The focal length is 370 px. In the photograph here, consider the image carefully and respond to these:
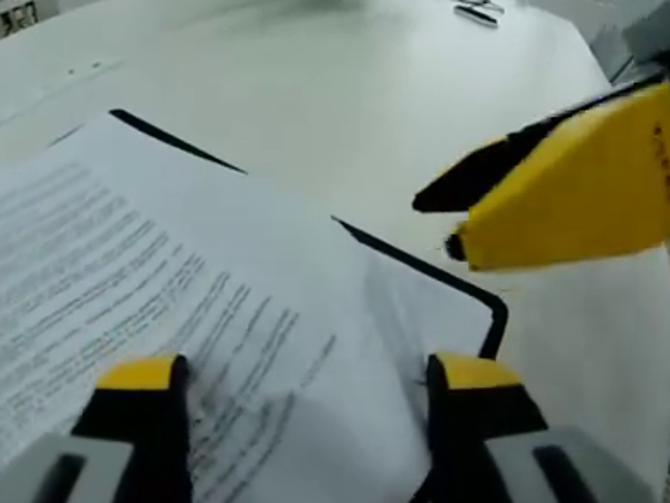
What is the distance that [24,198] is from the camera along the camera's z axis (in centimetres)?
16.4

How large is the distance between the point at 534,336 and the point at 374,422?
0.303ft

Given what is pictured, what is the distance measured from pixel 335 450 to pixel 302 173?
0.16 meters

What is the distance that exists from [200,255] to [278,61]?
27.1 cm

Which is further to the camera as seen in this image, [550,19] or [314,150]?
[550,19]

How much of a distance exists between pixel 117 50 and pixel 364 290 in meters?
0.45

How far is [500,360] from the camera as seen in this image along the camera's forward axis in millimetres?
146

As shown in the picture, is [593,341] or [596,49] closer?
[593,341]

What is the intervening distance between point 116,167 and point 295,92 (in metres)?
0.17

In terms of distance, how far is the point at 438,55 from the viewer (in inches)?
15.78

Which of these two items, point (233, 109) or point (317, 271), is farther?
point (233, 109)

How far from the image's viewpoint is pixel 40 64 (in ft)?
1.09

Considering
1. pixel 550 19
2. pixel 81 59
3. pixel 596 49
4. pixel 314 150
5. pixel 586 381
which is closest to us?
pixel 586 381

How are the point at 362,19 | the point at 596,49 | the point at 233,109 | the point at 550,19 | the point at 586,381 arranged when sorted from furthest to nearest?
the point at 550,19 → the point at 596,49 → the point at 362,19 → the point at 233,109 → the point at 586,381

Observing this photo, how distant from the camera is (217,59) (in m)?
0.33

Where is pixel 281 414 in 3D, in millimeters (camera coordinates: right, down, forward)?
(-17, 56, 114)

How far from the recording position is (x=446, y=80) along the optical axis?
1.134ft

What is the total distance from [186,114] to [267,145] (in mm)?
82

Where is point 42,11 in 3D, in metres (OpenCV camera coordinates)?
(-2.171, -1.682, 1.564)

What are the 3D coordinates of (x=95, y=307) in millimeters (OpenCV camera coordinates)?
(-101, 28, 130)

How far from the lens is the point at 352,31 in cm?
43.8

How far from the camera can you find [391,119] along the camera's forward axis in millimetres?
271

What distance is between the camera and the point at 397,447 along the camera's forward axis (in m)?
0.11
